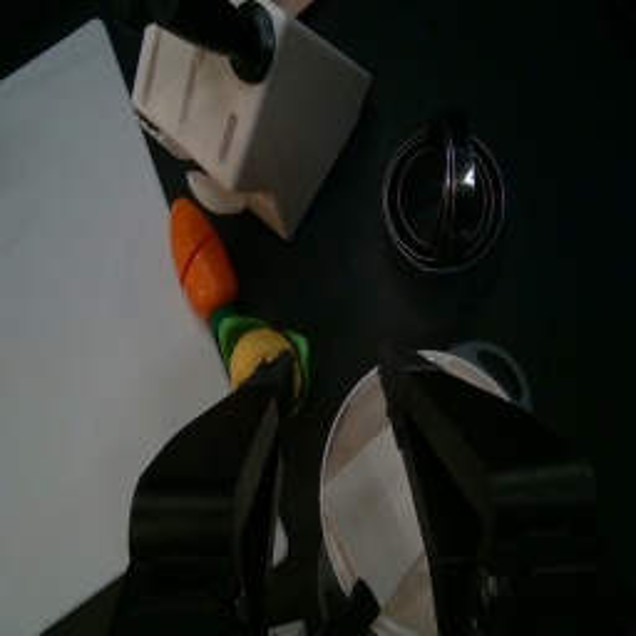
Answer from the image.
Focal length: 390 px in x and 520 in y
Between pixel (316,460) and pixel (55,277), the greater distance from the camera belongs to pixel (55,277).
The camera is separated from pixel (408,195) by 27.4 centimeters.
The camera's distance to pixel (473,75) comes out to 30.0 centimeters.
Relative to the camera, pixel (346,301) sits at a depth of 27.6 centimeters.
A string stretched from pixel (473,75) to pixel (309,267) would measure 17.0 centimeters.
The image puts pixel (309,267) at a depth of 28.4 centimeters.
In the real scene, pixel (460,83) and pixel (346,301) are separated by 15.8 centimeters, point to point.
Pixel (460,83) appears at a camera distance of 30.0 centimeters.
